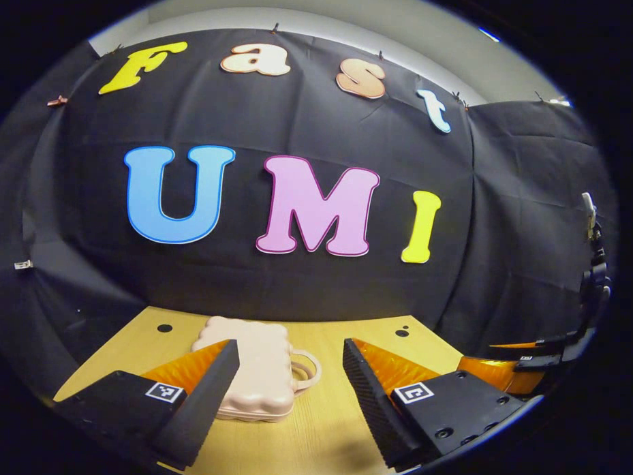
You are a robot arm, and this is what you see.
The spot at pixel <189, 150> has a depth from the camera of eighteen inches.
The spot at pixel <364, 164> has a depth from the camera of twenty-four inches.
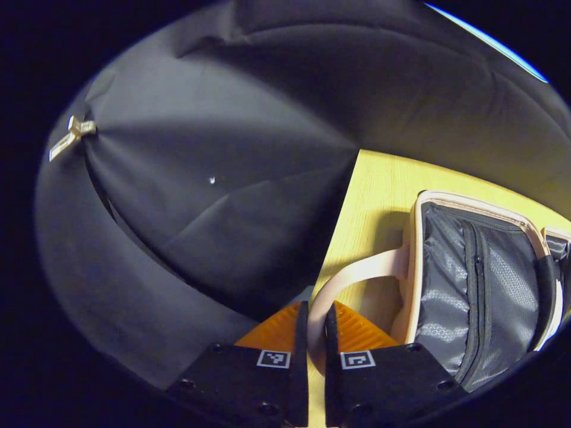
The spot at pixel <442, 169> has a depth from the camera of ten inches.
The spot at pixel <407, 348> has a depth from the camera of two inches.
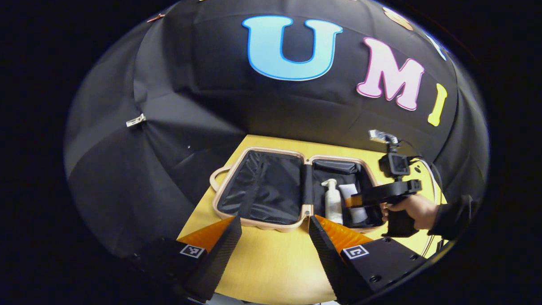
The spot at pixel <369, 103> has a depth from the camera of seventeen inches.
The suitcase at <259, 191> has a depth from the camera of sixteen inches.
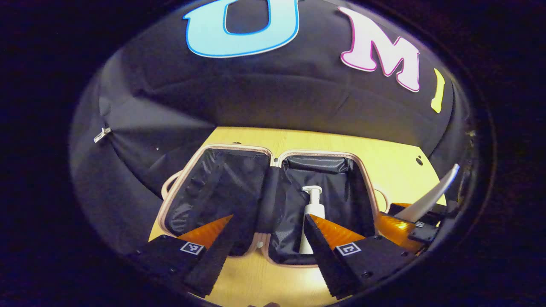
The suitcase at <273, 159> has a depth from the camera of thirteen inches.
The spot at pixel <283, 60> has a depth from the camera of ten inches.
